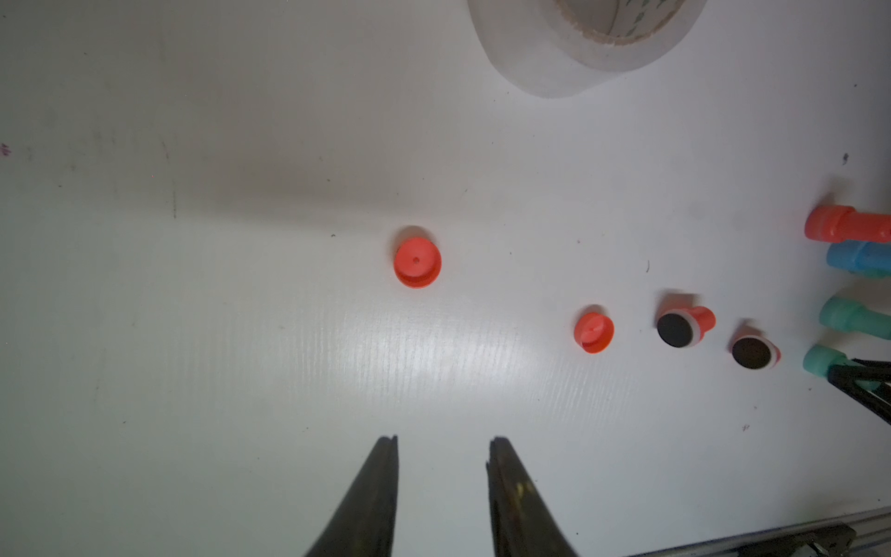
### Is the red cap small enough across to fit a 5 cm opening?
Yep

